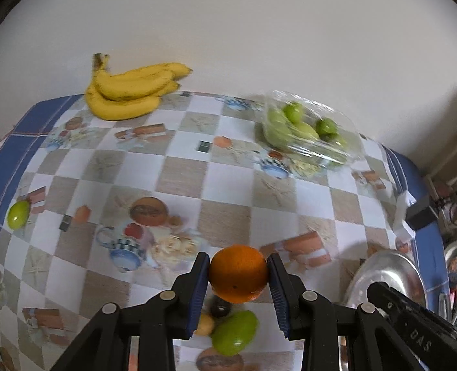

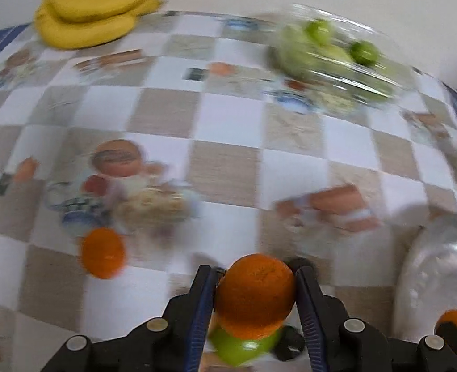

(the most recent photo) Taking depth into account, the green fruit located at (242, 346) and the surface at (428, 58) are 54 cm apart.
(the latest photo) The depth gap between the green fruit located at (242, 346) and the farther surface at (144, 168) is 9 cm.
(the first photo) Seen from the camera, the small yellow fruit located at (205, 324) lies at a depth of 16 cm.
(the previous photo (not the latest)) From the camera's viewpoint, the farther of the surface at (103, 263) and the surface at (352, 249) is the surface at (352, 249).
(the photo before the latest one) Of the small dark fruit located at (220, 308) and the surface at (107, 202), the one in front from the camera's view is the small dark fruit located at (220, 308).
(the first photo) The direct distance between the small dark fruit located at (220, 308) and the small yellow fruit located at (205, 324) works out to 2 cm.
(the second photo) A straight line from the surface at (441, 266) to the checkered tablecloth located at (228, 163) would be 25 cm long.
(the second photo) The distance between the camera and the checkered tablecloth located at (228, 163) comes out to 25 cm.
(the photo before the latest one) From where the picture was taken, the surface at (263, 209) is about 26 cm away.
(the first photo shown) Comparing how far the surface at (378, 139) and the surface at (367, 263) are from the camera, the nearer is the surface at (367, 263).
